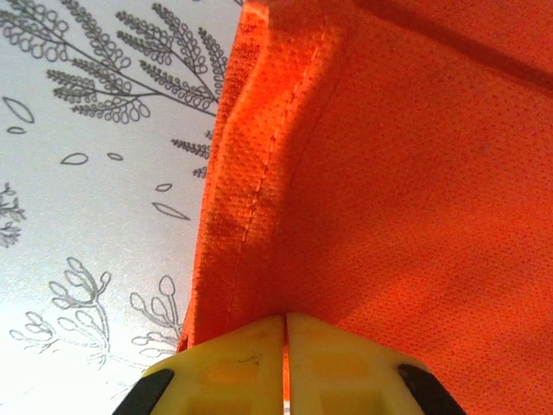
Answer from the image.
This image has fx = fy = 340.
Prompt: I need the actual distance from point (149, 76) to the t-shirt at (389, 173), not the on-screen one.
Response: 0.057 m

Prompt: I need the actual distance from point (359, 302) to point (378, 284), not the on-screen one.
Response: 0.007 m

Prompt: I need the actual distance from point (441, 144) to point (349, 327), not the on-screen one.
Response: 0.052 m

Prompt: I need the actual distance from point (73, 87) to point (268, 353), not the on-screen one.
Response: 0.069 m

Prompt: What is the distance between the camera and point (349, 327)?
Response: 0.091 m

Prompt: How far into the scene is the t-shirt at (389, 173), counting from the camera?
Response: 0.078 m

